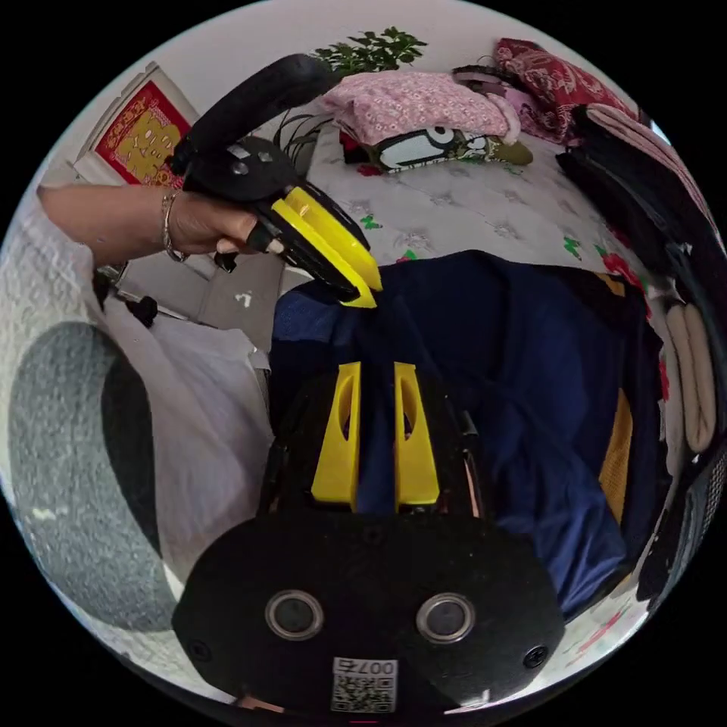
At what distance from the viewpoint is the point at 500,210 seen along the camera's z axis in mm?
233

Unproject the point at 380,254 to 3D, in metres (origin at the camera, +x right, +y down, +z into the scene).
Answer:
(0.020, -0.148, 0.247)

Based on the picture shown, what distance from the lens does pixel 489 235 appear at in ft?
0.735

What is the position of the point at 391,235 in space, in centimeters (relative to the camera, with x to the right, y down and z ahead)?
(3.6, -18.4, 25.3)

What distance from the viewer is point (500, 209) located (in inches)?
9.21

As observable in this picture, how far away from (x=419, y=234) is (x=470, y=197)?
0.140 meters

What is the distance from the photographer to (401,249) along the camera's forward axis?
0.795 feet

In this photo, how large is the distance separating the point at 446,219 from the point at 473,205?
66mm

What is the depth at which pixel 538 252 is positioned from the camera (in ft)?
0.666

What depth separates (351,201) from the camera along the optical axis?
0.953 feet

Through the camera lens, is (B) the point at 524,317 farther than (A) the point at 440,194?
No

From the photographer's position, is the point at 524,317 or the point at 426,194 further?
the point at 426,194

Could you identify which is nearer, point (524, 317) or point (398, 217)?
point (524, 317)

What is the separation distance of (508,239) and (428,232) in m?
0.113

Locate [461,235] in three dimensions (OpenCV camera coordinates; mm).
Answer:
(128, -181, 232)

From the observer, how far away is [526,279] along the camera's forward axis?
0.185 meters

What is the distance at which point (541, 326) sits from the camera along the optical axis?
6.62 inches

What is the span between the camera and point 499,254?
214 mm

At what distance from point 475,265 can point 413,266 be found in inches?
2.84

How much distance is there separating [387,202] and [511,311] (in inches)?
10.02

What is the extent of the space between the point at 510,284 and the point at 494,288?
21 mm
